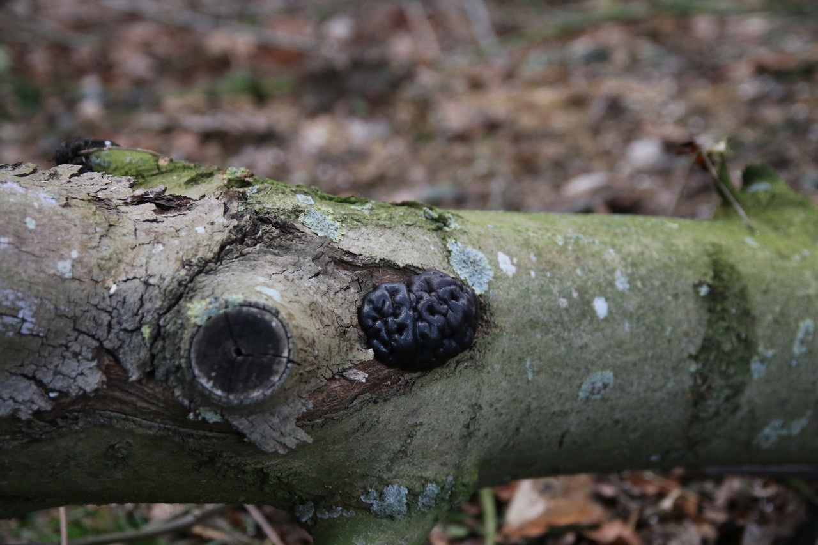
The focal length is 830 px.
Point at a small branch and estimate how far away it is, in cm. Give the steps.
Location: (724, 188)
Opposite edges: (697, 144), (753, 233)
Size in pixels = sqrt((753 - 697)^2 + (233 - 144)^2) = 105 px
Actual size: about 4.2 cm
Depth = focal length * actual size / size in pixels = 830 * 4.2 / 105 = 33.2 cm
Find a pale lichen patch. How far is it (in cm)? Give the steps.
Location: (780, 430)
Opposite edges: (753, 443), (811, 414)
Size in pixels = sqrt((811 - 753)^2 + (443 - 414)^2) = 65 px
Actual size: about 2.4 cm
Depth = focal length * actual size / size in pixels = 830 * 2.4 / 65 = 30.6 cm
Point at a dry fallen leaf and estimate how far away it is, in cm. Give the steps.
Location: (551, 506)
Opposite edges: (505, 518), (592, 494)
Size in pixels = sqrt((592 - 505)^2 + (518 - 494)^2) = 90 px
Actual size: about 4.3 cm
Depth = focal length * actual size / size in pixels = 830 * 4.3 / 90 = 39.7 cm
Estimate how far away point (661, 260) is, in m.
0.281
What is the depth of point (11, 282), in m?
0.210
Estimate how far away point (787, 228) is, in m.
0.321
